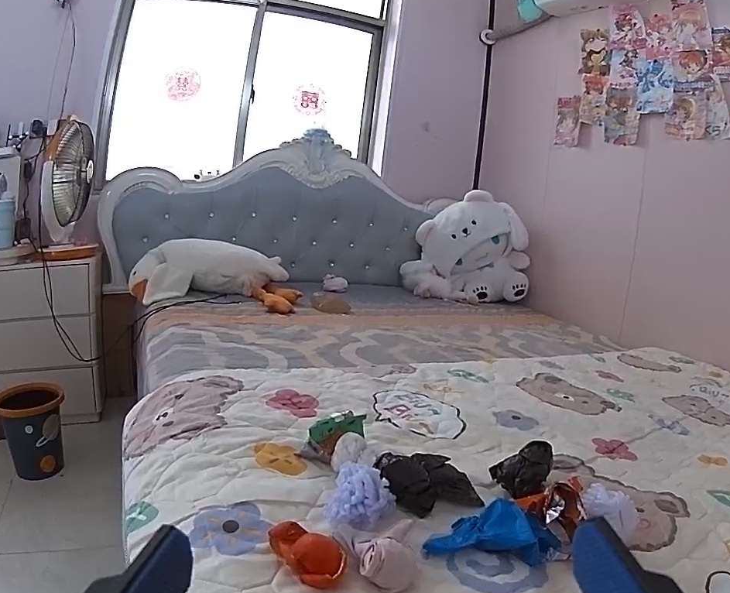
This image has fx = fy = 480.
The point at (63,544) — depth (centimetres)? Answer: Depth: 101.0 centimetres.
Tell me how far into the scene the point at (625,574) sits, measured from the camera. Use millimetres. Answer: Approximately 72 millimetres.
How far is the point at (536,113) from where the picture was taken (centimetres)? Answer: It's roughly 241.3 centimetres from the lens.
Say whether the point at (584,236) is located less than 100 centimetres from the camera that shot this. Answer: Nope
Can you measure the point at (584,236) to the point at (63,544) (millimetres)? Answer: ~2417 millimetres
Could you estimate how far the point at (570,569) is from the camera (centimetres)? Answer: About 36.2 centimetres.
